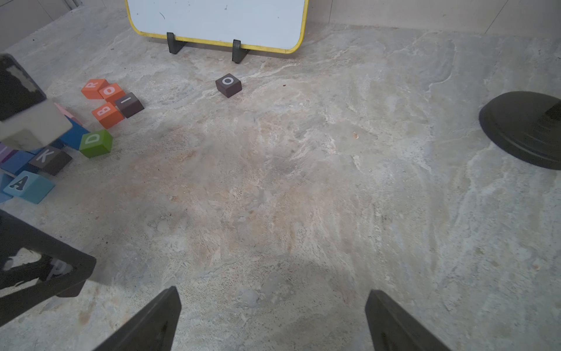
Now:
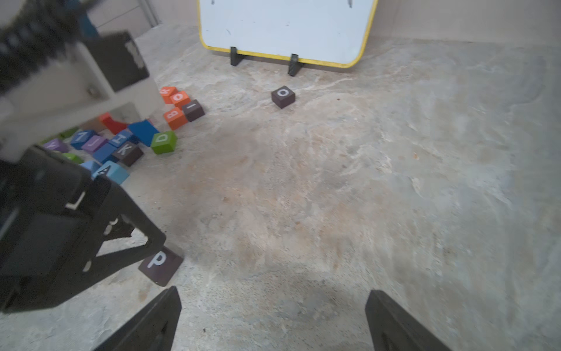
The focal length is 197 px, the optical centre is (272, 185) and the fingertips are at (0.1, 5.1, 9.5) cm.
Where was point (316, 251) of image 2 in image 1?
[271, 237]
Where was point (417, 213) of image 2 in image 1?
[359, 187]
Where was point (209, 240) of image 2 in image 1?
[159, 244]
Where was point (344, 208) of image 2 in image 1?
[295, 191]
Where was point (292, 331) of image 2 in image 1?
[252, 318]
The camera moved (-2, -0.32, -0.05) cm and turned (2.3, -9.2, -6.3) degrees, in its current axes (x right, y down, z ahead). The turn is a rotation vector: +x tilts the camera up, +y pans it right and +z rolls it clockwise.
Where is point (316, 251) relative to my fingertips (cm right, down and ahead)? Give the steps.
Same point in image 1: (271, 237)
Lens distortion: small
With the camera's turn undone = (271, 237) rotated by (-2.3, 9.2, 6.3) degrees = (297, 247)
Disparity in x = 297 - 316 = -19 px
Pixels from centre = 297 - 272 = 25 px
Depth = (focal length × move right - pixels from centre × move ahead) / disparity = (197 × (-2) - 25 × (-0.05)) / (-19) = (-394 - (-1.25)) / (-19) = -392.75 / (-19) = 20.7 cm
Right of the camera ≈ 4.7 cm
Down from the camera ≈ 6.5 cm
From the fingertips = (right, down, depth) - fingertips = (4.7, 6.5, 20.7) - (0.1, 5.1, 9.5) = (4.6, 1.4, 11.2) cm
Between the fingers? no
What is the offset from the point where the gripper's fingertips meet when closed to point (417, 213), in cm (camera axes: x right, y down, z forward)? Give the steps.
Same point in image 1: (359, 187)
Lens distortion: small
With the camera's turn undone = (359, 187) rotated by (-2.3, 9.2, 6.3) degrees = (399, 208)
Disparity in x = 399 - 417 = -18 px
Pixels from centre = 399 - 272 = 127 px
Depth = (focal length × move right - pixels from centre × move ahead) / disparity = (197 × (-2) - 127 × (-0.05)) / (-18) = (-394 - (-6.35)) / (-18) = -387.65 / (-18) = 21.5 cm
Right of the camera ≈ 15.9 cm
Down from the camera ≈ 2.8 cm
From the fingertips = (right, down, depth) - fingertips = (15.9, 2.8, 21.5) - (0.1, 5.1, 9.5) = (15.8, -2.3, 12.0) cm
Between the fingers? no
